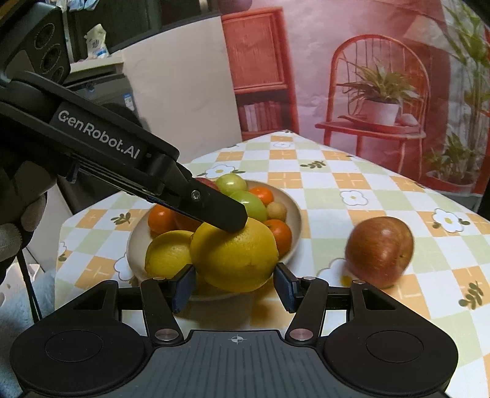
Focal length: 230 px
Q1. A tray lid slides in from the camera's right side. Which is hidden first: the dark apple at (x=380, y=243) or the yellow lemon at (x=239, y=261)?
Options: the dark apple | the yellow lemon
A1. the dark apple

Q2. Which side of the frame, right or left, would you cut away to lose the yellow lemon while keeping the dark apple?
Options: right | left
A2. left

Q3. Suppose two copies of the beige plate at (x=140, y=238) slid sideways at the same speed in opposite directions. Which way, right or left, is the one that exits the photo first going?
Options: left | right
A3. left

